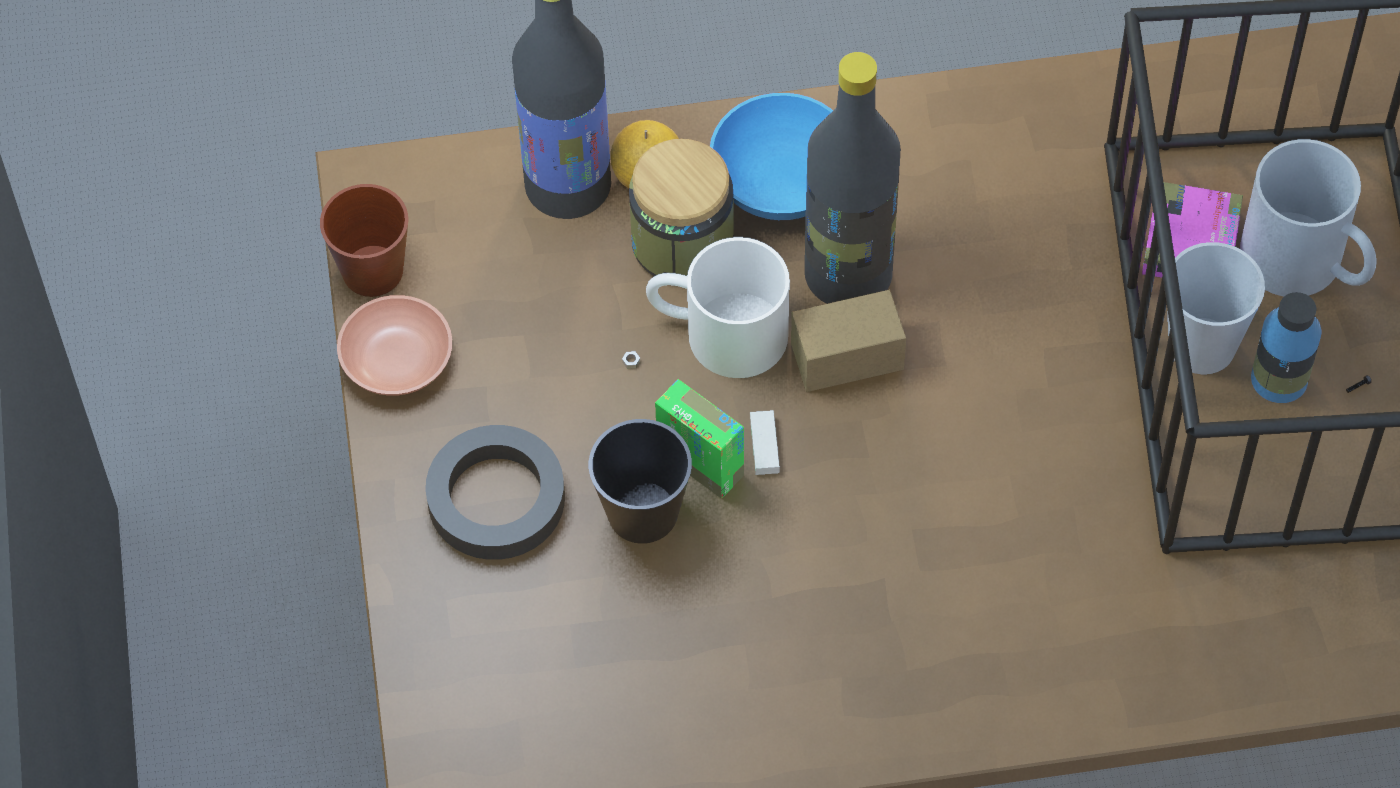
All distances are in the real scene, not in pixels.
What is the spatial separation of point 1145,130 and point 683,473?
46.6 centimetres

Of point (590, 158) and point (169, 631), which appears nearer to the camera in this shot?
point (590, 158)

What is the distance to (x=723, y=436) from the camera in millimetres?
2824

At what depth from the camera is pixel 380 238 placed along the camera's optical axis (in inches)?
118.28

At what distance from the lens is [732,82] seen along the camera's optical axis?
12.601ft

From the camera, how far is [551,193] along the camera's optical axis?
299.8 cm

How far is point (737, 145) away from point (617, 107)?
31.35 inches

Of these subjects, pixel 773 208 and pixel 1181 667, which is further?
pixel 773 208

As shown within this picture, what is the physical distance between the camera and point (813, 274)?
2.96 m

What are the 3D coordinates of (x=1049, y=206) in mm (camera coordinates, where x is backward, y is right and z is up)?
(-3030, 304, 163)

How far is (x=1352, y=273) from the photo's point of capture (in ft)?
9.69

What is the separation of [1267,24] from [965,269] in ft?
3.30

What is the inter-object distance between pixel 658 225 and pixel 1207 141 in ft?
1.64

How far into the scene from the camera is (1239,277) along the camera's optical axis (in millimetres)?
2907

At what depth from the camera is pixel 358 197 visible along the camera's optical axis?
2963mm

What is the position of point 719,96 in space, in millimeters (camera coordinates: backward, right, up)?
(-3832, 21, 327)

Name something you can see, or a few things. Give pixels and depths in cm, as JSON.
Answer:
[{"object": "cup", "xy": [366, 237], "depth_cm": 300.4}, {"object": "mug", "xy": [1305, 218], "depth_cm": 301.6}]
